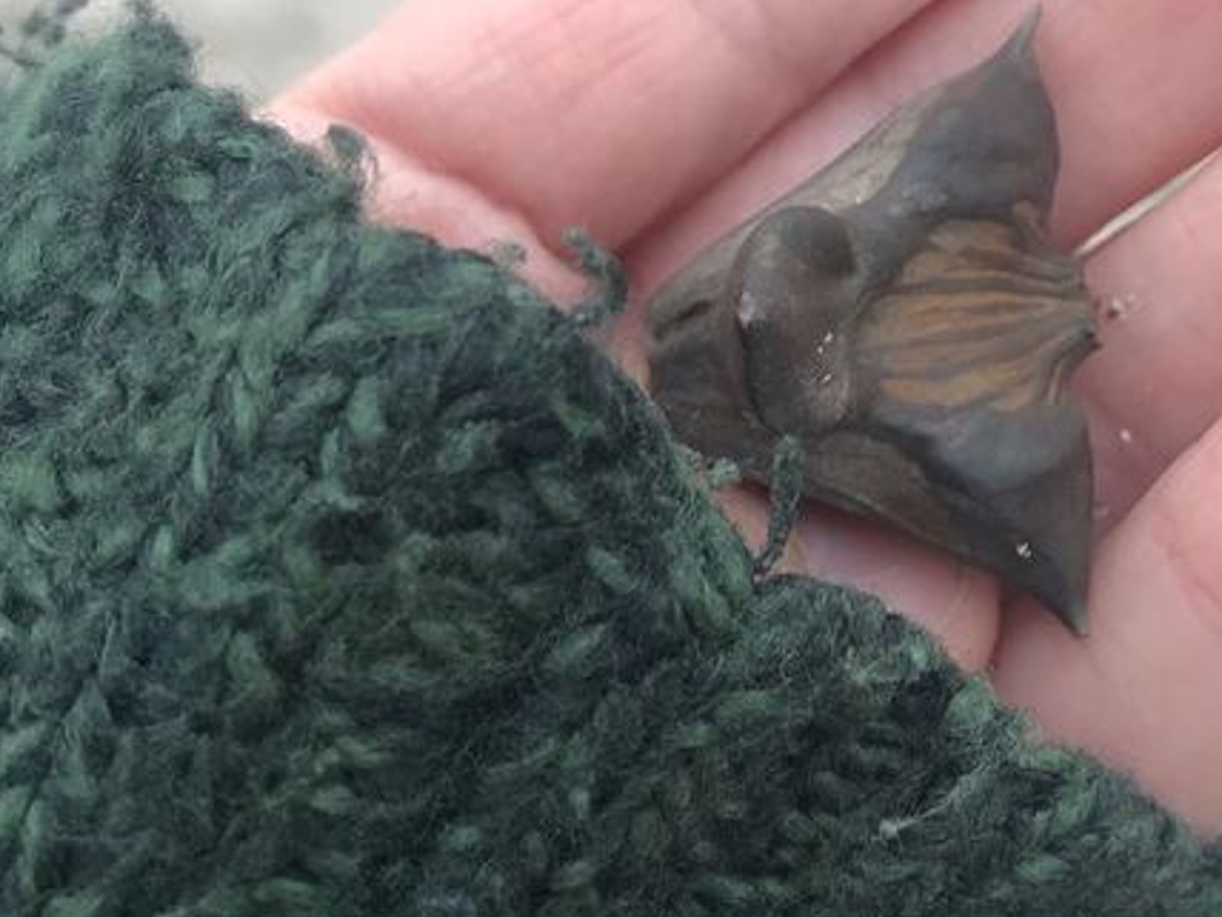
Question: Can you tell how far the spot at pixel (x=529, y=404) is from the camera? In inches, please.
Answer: approx. 8.7 inches

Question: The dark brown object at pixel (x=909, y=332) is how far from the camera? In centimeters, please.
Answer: approx. 25.1 centimeters

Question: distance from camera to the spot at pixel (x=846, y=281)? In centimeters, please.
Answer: approx. 24.9 centimeters

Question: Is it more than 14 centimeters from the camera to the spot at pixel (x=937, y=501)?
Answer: yep

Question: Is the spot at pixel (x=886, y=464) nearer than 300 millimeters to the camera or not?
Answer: yep

